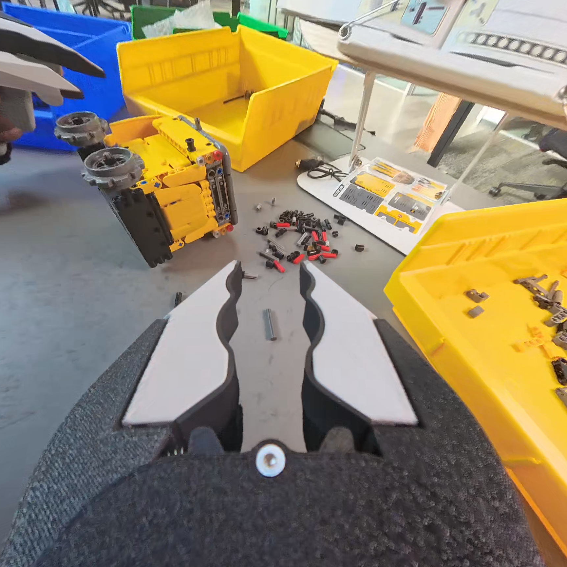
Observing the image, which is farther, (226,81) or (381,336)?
(226,81)

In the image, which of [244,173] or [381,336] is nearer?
[381,336]

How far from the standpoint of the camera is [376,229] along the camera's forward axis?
34.1 centimetres

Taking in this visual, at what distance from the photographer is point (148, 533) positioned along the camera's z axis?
0.041 meters

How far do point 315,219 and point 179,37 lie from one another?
1.227 ft

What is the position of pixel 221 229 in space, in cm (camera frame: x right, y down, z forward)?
(-6.7, -5.8, 28.2)

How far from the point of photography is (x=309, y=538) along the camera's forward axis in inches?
1.63

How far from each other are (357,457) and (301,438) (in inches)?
5.75

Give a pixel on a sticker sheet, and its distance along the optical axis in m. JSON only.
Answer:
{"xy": [391, 196], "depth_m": 0.376}

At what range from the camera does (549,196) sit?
190.6cm

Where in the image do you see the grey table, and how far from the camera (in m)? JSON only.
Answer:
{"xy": [44, 298], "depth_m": 0.217}

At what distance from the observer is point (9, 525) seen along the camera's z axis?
13.1cm

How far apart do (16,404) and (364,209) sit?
39.1cm

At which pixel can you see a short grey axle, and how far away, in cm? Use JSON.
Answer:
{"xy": [270, 324], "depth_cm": 22.9}

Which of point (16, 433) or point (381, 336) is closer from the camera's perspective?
point (381, 336)

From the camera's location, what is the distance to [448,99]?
205.4 centimetres

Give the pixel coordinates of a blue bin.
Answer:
(88, 36)

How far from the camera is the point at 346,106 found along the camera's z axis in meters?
2.805

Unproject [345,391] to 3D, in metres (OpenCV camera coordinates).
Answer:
(0.016, 0.028, 0.069)

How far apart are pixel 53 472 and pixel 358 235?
331 millimetres

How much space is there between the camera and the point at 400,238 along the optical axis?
1.102 feet
